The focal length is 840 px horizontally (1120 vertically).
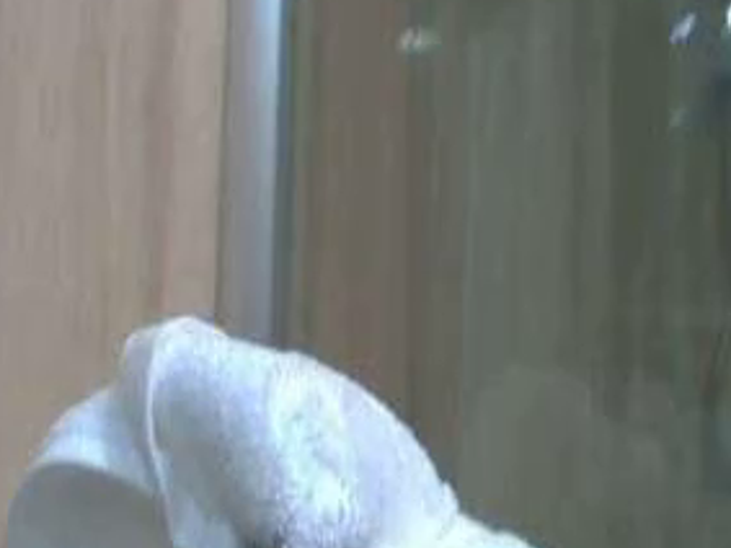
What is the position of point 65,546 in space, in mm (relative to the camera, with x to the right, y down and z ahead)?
(-88, 60, 235)

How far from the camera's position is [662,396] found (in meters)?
0.548

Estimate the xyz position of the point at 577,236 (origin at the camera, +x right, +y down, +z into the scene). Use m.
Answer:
(0.136, -0.018, 0.571)

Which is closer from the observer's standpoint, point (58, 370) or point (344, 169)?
point (58, 370)

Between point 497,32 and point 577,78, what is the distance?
60 mm

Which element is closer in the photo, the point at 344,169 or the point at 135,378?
the point at 135,378

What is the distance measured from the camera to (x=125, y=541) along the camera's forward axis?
0.748 ft

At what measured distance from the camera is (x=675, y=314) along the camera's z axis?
1.805 feet

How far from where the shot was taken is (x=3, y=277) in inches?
15.62

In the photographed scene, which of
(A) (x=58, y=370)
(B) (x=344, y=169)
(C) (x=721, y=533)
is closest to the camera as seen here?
(A) (x=58, y=370)

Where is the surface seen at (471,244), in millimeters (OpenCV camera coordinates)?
(70, -15, 591)

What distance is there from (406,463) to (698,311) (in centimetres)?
36.3

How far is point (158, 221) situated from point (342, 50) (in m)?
0.188

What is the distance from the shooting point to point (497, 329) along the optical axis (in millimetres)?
582

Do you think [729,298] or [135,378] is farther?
[729,298]

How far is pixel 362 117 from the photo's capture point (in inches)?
24.68

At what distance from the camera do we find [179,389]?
22.7cm

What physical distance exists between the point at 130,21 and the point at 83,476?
1.020ft

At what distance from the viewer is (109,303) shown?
476 millimetres

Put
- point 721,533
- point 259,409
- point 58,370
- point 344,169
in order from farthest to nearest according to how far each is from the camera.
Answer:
point 344,169 > point 721,533 > point 58,370 > point 259,409

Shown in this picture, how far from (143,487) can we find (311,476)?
0.163 ft

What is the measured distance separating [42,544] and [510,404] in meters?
0.387

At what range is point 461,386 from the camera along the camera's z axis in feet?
1.917
